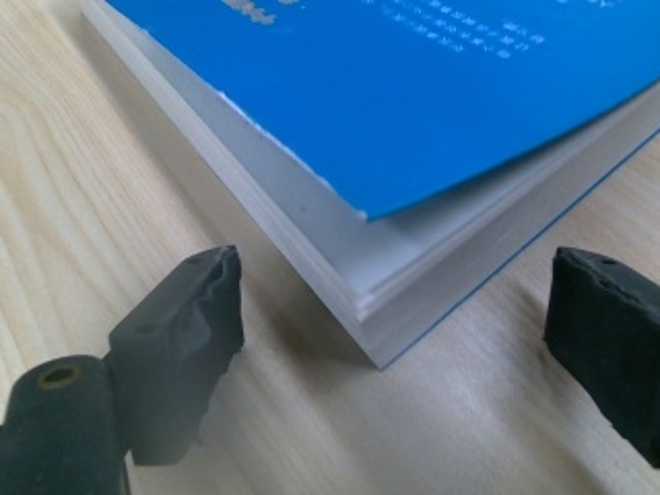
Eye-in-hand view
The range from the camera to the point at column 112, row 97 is 15.2 cm.
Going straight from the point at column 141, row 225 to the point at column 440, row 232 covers 9.1 cm.
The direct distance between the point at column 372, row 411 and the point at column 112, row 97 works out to 13.0 cm.
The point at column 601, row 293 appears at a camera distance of 7.3 cm.
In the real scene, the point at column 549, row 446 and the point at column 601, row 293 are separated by 4.2 cm, point to point.
